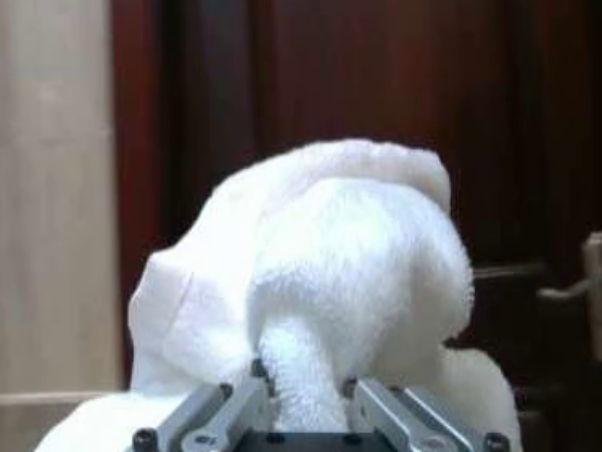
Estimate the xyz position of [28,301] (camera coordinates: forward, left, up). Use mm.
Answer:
(799, 424, -87)

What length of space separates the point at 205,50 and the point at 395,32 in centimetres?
31.5

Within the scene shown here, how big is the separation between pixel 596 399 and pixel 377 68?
0.491m

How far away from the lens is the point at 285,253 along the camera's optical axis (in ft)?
0.632

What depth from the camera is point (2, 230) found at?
2.656 feet

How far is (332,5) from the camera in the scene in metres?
0.856

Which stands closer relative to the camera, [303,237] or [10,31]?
[303,237]

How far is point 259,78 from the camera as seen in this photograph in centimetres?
86.6

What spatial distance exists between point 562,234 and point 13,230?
33.13 inches

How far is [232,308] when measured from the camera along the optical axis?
0.209 metres

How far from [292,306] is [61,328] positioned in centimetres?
71.1

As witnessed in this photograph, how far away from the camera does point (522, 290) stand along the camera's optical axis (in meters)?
0.808

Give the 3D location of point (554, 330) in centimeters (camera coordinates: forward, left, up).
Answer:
(80.1, -37.3, -11.5)

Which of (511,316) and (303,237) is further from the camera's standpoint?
(511,316)

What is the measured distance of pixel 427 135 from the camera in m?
0.828

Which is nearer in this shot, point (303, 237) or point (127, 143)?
point (303, 237)

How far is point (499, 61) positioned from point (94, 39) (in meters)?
0.636

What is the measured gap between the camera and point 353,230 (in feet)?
0.653

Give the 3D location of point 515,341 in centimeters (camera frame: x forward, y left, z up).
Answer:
(80.9, -32.0, -12.9)

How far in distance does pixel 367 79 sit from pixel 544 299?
365mm

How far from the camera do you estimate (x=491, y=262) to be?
0.818m
